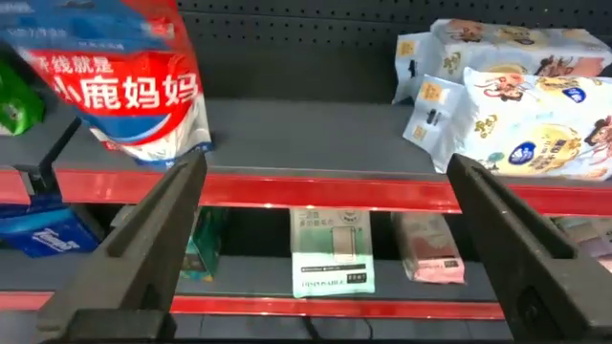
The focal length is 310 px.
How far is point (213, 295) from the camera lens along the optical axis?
654 millimetres

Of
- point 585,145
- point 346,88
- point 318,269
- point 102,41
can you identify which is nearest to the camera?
point 102,41

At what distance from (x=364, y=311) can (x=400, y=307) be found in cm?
7.8

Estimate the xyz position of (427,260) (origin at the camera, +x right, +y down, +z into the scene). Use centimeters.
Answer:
(27.3, 18.6, 71.1)

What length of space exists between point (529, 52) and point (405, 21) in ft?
0.70

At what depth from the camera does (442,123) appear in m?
0.36

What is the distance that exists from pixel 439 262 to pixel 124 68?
27.26 inches

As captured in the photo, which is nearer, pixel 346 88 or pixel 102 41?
pixel 102 41

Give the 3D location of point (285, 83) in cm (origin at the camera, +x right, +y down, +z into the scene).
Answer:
(-3.3, -14.6, 48.3)

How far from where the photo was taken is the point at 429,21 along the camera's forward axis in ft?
1.74

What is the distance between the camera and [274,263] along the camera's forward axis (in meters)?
0.71

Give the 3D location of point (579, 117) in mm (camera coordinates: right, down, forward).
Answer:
(266, -60, 307)

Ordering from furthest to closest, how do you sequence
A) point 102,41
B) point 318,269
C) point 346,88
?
1. point 318,269
2. point 346,88
3. point 102,41

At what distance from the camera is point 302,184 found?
1.197 ft

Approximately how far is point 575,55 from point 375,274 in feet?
1.72

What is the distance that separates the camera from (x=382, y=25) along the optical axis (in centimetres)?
53.2

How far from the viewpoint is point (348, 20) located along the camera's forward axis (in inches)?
20.78

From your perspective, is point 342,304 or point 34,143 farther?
point 342,304

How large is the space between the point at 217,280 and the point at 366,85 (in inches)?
19.60

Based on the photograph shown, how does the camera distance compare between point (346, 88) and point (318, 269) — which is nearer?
point (346, 88)

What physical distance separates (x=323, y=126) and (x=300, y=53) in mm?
195

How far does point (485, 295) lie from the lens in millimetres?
710

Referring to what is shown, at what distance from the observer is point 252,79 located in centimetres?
48.7
